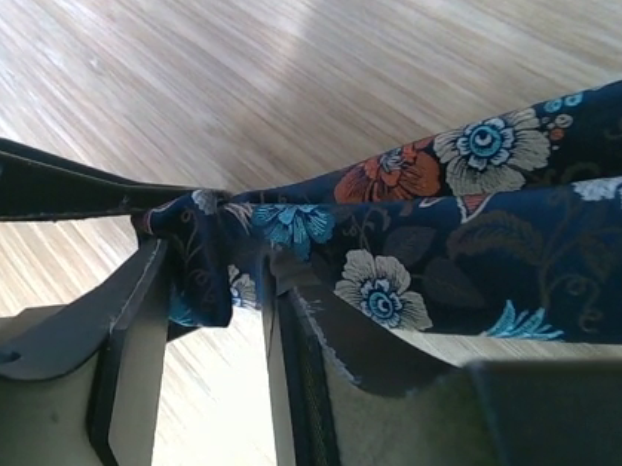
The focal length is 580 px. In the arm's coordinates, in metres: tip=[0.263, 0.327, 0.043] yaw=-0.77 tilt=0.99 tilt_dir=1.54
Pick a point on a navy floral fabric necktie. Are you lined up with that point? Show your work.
Navy floral fabric necktie: at (541, 221)
Spot straight below the gripper: (214, 253)
Error right in the picture ≈ 0.073 m
Error up in the picture ≈ 0.022 m
Picture right, in the arm's axes = (cos(yaw), sin(yaw)) = (cos(-0.77), sin(-0.77)) = (0.718, -0.696)
Picture up, in the arm's axes = (-sin(yaw), cos(yaw)) = (0.696, 0.718)
Move = error right × picture right + error up × picture up = 0.073 × (0.718, -0.696) + 0.022 × (0.696, 0.718) = (0.068, -0.035) m
Goal = tip + move = (0.263, 0.327) + (0.068, -0.035) = (0.331, 0.292) m
Length of the move = √(0.068² + (-0.035)²) = 0.076 m
Lined up (within 0.02 m)? 0.076 ≥ 0.02, so no
